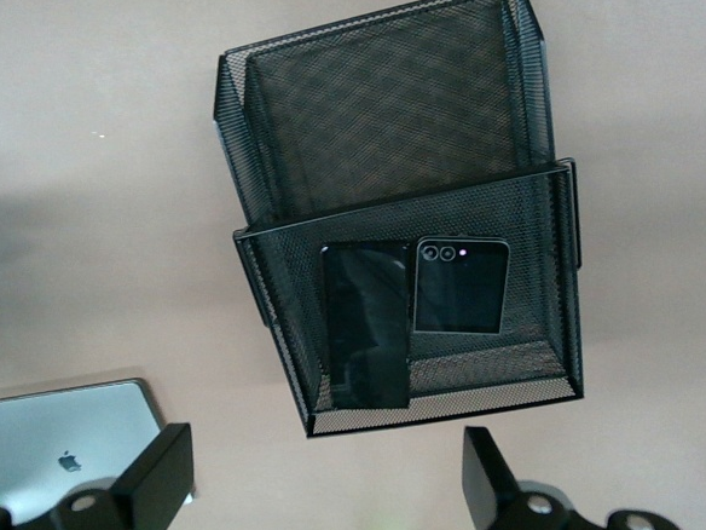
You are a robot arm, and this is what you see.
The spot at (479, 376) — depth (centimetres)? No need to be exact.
44 centimetres
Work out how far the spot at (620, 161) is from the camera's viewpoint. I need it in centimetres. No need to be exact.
46 centimetres
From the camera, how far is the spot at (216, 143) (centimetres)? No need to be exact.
49 centimetres
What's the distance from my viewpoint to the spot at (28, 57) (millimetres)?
471 millimetres
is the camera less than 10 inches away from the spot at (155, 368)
no
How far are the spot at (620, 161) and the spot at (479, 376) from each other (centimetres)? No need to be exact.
26 centimetres
